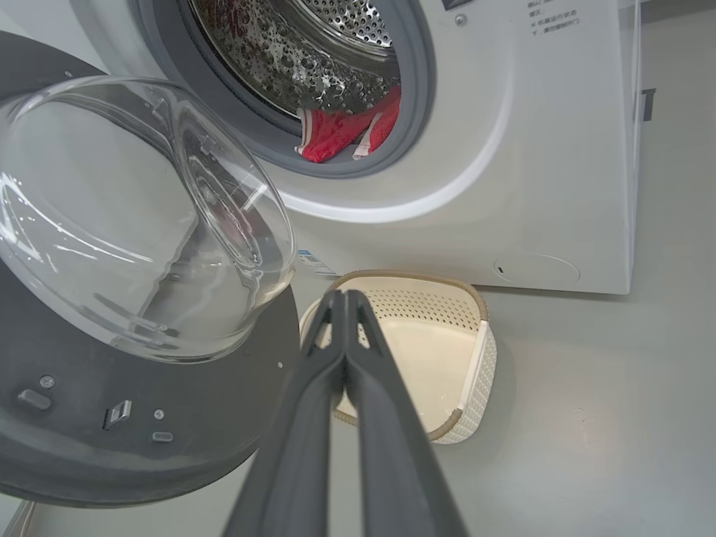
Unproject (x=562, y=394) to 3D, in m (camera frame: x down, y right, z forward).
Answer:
(0.166, 0.270, 0.490)

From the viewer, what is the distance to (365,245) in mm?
576

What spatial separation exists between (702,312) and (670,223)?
0.143 m

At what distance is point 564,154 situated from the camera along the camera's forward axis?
1.095 ft

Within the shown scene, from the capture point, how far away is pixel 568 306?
551mm

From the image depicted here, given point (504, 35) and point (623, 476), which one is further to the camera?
point (623, 476)

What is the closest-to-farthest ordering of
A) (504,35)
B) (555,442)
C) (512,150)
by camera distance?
(504,35)
(512,150)
(555,442)

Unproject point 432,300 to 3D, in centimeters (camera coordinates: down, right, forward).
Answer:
(4.9, 11.3, 57.0)

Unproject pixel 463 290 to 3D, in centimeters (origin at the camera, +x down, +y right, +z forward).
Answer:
(3.0, 13.9, 49.6)

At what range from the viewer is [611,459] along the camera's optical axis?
426mm

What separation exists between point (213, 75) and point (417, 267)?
37.5 cm

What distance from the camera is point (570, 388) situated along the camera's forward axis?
49.0 centimetres

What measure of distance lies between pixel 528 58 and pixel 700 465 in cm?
44.6

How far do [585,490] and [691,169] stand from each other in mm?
488

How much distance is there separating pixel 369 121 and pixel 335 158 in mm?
59

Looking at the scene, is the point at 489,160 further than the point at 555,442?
No

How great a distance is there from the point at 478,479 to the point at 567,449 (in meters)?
0.117

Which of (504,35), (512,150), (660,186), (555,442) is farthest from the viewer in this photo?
(660,186)

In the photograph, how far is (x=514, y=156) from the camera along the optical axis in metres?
0.352

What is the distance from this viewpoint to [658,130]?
2.076ft

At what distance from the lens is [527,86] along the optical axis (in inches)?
11.63

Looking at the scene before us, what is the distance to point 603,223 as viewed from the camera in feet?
1.284

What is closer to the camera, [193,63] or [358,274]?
[193,63]
